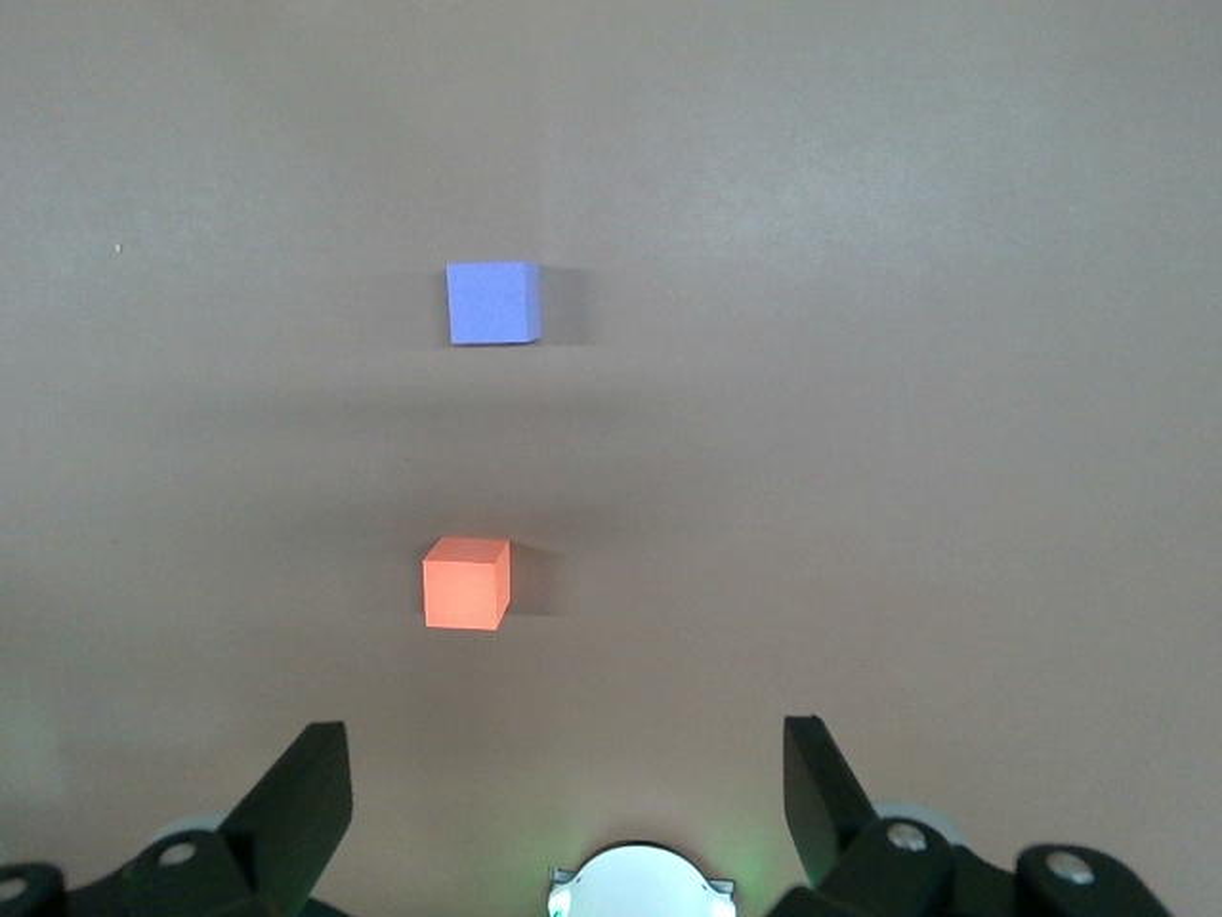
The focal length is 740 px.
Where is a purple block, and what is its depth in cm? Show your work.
Location: (491, 300)
Opposite edges: (447, 303), (541, 303)
Size in pixels = 541 − 447 = 94 px
True size ≈ 7.1 cm
Depth = focal length × true size / size in pixels = 740 × 7.1 / 94 = 55.9 cm
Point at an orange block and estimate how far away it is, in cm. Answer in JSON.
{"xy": [463, 583], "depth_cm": 61.6}
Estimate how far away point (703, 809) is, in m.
0.720
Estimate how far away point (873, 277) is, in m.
0.587
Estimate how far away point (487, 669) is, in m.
0.700
